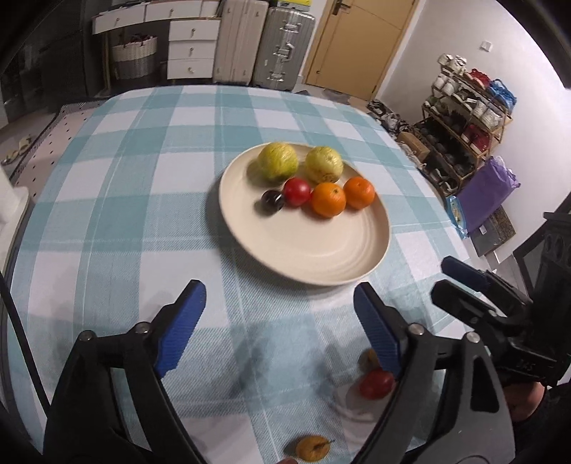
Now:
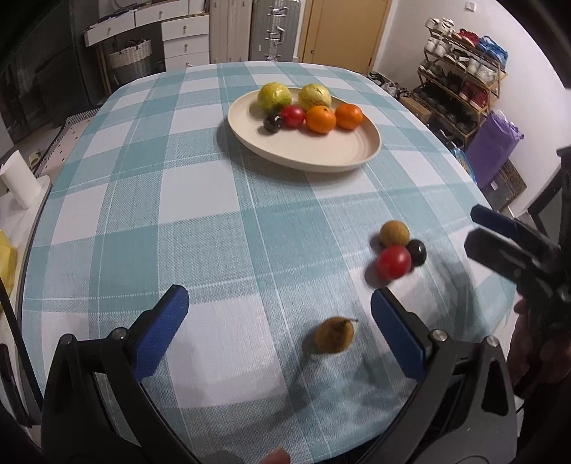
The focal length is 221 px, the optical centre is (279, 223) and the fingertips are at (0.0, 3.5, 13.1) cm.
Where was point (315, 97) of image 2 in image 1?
[326, 169]
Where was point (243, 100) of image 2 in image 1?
[241, 159]
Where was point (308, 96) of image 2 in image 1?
[318, 166]
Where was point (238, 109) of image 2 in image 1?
[234, 172]
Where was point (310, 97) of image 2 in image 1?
[320, 168]
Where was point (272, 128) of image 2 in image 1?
[271, 208]
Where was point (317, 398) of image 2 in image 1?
out of view
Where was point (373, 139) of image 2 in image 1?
[382, 224]
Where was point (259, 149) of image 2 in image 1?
[253, 251]
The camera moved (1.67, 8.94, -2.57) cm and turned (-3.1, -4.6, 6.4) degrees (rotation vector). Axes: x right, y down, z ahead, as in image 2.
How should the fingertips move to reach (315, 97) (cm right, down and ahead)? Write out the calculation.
Match in image 1: (326, 169)
Lens distortion: too large to triangulate
Depth by eye: about 26.7 cm
Right of the camera: about 4.9 cm
Down from the camera: about -17.4 cm
Offset = (right, down, depth) - fingertips = (4.9, -17.4, 26.7) - (0.0, 3.5, 13.1) = (4.9, -20.9, 13.6) cm
Would the fingertips close on that exact spot? no
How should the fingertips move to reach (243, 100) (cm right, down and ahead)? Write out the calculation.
Match in image 1: (241, 159)
Lens distortion: too large to triangulate
Depth by eye: about 26.9 cm
Right of the camera: about -5.1 cm
Down from the camera: about -17.1 cm
Offset = (right, down, depth) - fingertips = (-5.1, -17.1, 26.9) - (0.0, 3.5, 13.1) = (-5.1, -20.6, 13.8) cm
Would the fingertips close on that exact spot? no
